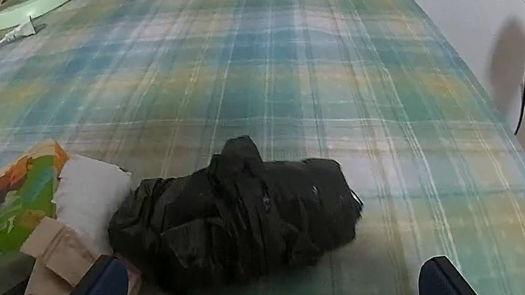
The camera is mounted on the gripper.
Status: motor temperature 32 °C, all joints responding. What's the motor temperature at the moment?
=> 32 °C
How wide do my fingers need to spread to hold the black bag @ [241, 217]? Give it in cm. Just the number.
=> 4.9
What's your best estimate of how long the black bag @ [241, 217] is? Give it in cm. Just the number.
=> 9.4
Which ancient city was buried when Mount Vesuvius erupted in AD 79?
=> Pompeii was buried by the eruption, along with nearby towns such as Herculaneum.
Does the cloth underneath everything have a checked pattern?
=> Yes, it does.
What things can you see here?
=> I can see a black plastic-wrapped bundle, a white crumpled item, a brown paper-like item and a colourful green and orange package on a plaid cloth.
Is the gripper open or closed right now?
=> The gripper looks open, with its two dark fingertips well apart at the bottom of the view.
